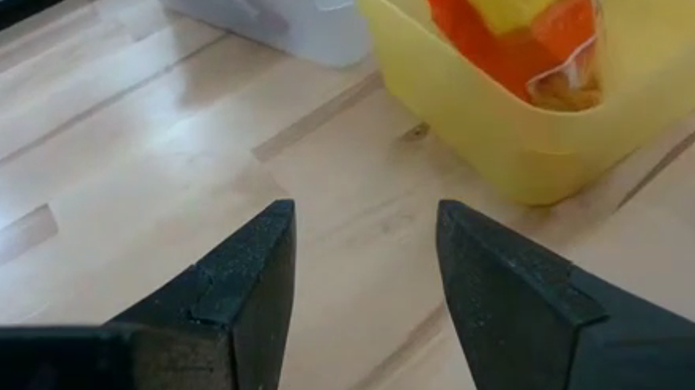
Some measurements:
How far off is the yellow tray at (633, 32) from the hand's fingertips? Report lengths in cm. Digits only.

23

